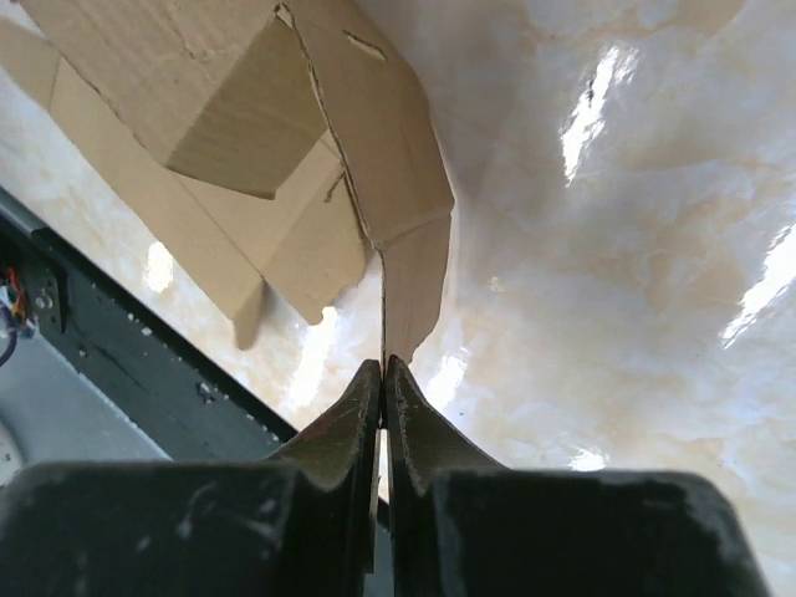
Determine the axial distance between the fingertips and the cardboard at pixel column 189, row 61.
Roughly 0.033 m
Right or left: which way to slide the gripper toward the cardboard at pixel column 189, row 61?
Left
